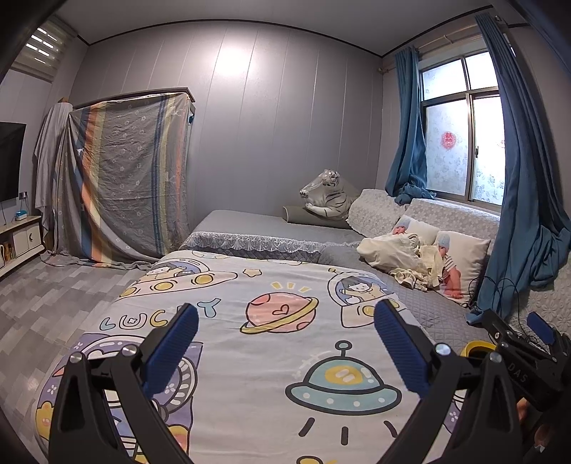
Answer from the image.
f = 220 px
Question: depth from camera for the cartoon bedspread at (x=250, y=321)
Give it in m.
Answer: Roughly 0.401m

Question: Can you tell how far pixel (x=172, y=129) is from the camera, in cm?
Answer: Roughly 151.6cm

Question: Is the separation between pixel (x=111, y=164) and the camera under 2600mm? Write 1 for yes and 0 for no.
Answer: 1

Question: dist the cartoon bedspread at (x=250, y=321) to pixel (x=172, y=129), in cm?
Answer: Roughly 182.1cm

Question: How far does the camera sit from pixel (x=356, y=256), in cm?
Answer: Roughly 133.9cm

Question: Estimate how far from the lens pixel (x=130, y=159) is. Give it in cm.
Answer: Roughly 148.5cm

